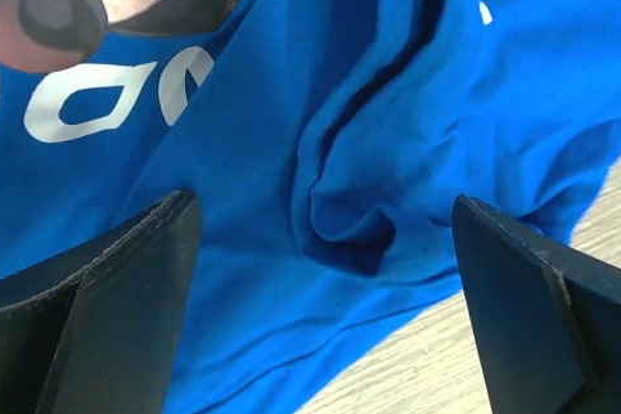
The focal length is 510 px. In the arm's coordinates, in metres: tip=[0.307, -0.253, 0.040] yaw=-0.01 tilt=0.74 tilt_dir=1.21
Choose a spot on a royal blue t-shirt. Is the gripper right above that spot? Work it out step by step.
Royal blue t-shirt: pixel (417, 62)
Where the gripper would land: (318, 203)
Error right in the image ≈ 0.015 m
Error up in the image ≈ 0.044 m
Image right, in the arm's axes = (cos(yaw), sin(yaw)) = (cos(-0.01), sin(-0.01)) = (1.000, -0.010)
Image up, in the arm's axes = (-sin(yaw), cos(yaw)) = (0.010, 1.000)
Move = error right × image right + error up × image up = 0.015 × (1.000, -0.010) + 0.044 × (0.010, 1.000) = (0.015, 0.044) m
Goal = tip + move = (0.307, -0.253) + (0.015, 0.044) = (0.322, -0.209) m
Distance to move = √(0.015² + 0.044²) = 0.046 m
Lined up (within 0.02 m)? 0.046 ≥ 0.02, so no
